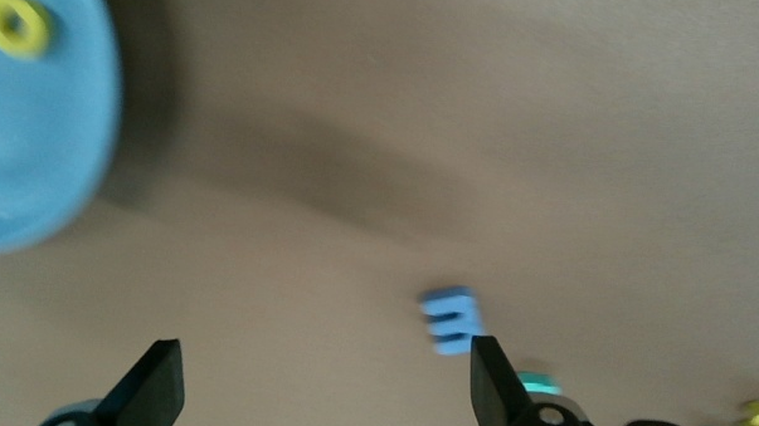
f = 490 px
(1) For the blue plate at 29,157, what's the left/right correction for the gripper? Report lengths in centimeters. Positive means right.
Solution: -14.4
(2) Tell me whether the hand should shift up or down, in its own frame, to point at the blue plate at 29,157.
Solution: up
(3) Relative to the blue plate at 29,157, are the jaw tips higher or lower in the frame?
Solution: lower
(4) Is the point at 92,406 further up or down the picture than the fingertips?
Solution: down
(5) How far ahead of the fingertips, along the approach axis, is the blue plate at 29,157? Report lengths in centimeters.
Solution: 6.7
